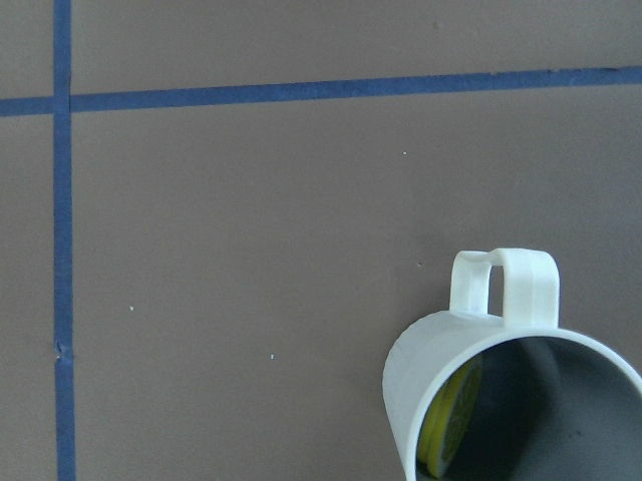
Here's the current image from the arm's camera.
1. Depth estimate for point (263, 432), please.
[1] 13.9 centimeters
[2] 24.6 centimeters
[2] 24.6 centimeters
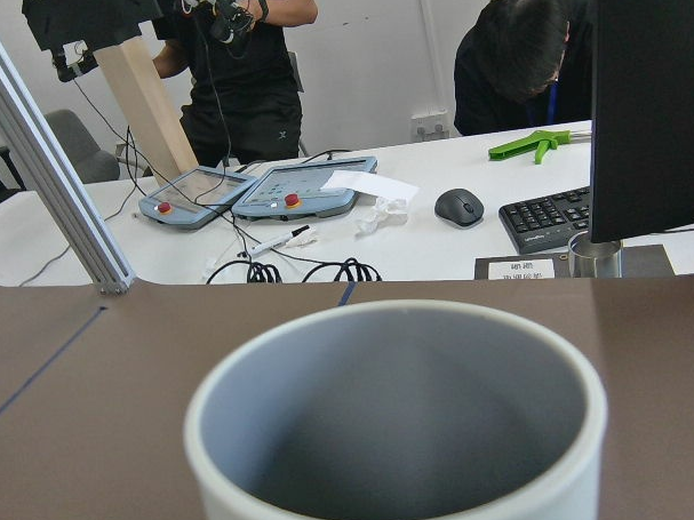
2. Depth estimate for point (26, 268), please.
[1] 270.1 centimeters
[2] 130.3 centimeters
[2] 130.3 centimeters
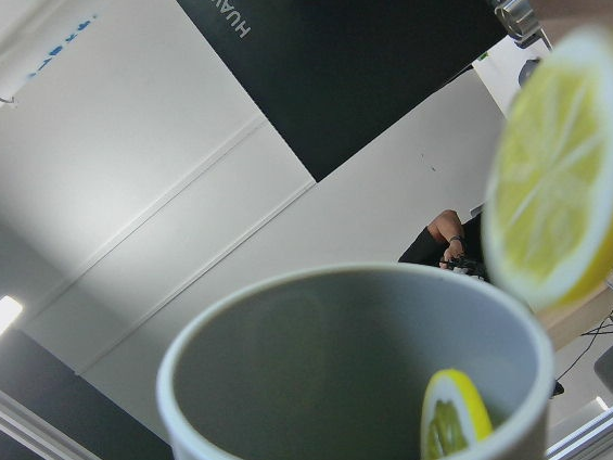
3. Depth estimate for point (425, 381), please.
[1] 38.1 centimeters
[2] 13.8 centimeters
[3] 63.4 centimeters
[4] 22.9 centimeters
[2] 13.8 centimeters
